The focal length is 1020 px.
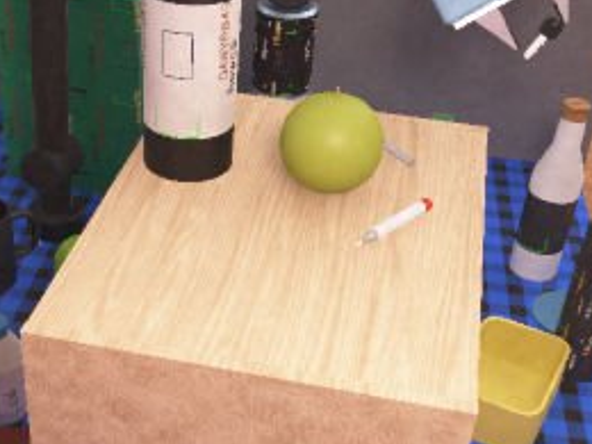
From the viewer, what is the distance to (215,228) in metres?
0.79

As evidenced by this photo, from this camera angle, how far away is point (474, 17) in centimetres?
98.2

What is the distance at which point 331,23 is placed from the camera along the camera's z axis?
1.50 meters

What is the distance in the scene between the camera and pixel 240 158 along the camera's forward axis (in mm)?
882

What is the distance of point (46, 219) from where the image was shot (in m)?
1.28

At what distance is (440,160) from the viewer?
90.6cm

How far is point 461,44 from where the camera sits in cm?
150.1

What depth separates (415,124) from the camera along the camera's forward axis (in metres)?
0.96
